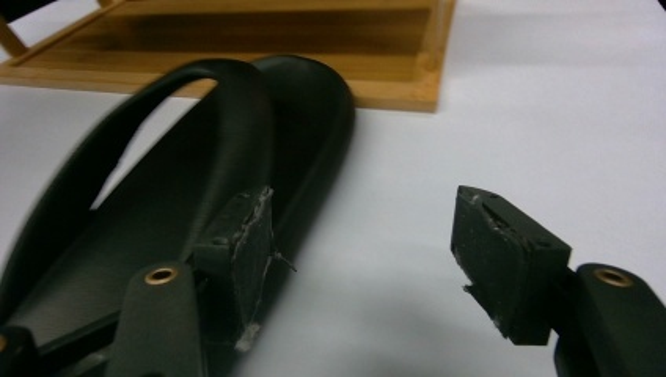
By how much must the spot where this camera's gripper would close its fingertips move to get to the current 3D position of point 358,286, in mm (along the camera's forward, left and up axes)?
(40, -3, -37)

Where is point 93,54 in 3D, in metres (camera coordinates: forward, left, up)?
(0.364, 0.257, 0.144)

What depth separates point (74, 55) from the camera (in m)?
0.37

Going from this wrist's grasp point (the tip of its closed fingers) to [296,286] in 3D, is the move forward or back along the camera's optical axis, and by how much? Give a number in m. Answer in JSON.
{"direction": "forward", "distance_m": 0.044}

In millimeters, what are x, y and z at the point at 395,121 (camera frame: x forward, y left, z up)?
(224, -41, 44)

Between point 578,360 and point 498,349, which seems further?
point 498,349

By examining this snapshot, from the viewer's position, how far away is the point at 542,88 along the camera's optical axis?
0.742 ft

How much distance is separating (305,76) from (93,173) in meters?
0.14

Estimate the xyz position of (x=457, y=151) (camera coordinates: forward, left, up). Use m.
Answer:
(0.199, -0.073, 0.021)

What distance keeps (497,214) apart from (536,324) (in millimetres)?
25

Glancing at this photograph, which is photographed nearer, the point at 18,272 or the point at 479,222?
the point at 479,222

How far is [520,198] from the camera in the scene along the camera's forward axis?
0.562 ft

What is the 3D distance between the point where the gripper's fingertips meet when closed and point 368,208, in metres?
0.07

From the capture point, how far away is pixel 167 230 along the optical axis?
15.4cm

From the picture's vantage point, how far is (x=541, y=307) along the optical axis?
0.07 m

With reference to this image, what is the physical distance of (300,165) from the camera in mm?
179

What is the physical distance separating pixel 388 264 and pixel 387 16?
257 millimetres

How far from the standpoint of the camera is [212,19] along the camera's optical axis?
1.245ft

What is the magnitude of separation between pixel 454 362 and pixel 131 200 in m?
0.16

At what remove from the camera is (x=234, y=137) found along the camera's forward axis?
5.54 inches

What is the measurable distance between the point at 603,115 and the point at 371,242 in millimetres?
163

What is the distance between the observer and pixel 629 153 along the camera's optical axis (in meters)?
0.18

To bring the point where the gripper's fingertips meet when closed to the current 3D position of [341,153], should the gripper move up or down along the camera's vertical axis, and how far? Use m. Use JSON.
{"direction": "up", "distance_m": 0.026}

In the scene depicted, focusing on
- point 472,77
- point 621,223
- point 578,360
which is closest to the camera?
point 578,360

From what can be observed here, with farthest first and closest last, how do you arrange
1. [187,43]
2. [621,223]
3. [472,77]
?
[187,43], [472,77], [621,223]

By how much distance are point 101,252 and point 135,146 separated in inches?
4.60
